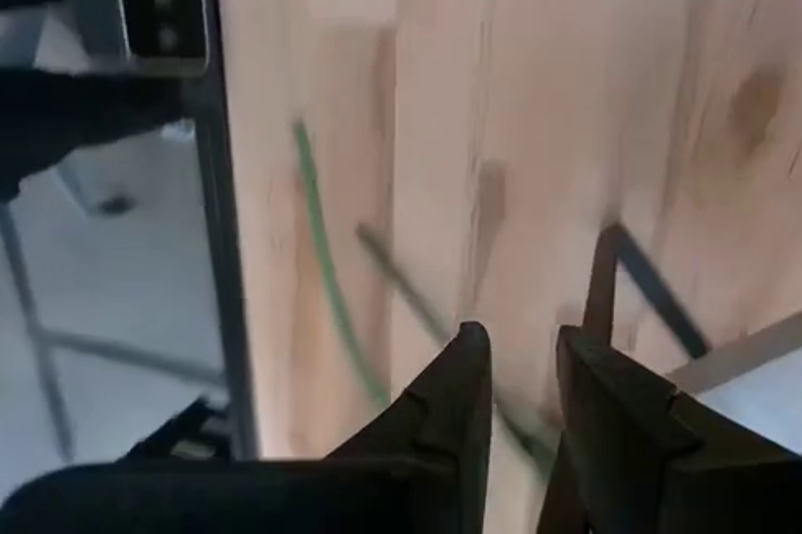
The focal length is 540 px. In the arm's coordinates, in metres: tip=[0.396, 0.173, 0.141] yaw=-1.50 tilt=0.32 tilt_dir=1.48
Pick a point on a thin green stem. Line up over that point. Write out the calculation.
Thin green stem: at (325, 269)
Going straight down, the gripper lands at: (606, 203)
Offset right in the image ≈ -0.148 m
Offset up in the image ≈ -0.046 m
Image right, in the arm's axes = (cos(yaw), sin(yaw)) = (cos(-1.50), sin(-1.50)) = (0.071, -0.997)
Image up, in the arm's axes = (-sin(yaw), cos(yaw)) = (0.997, 0.071)
Move = offset right × image right + offset up × image up = -0.148 × (0.071, -0.997) + (-0.046) × (0.997, 0.071) = (-0.056, 0.144) m
Goal = tip + move = (0.396, 0.173) + (-0.056, 0.144) = (0.340, 0.317) m
Length of the move = √((-0.056)² + 0.144²) = 0.155 m
Already lined up (within 0.02 m)? 0.155 ≥ 0.02, so no
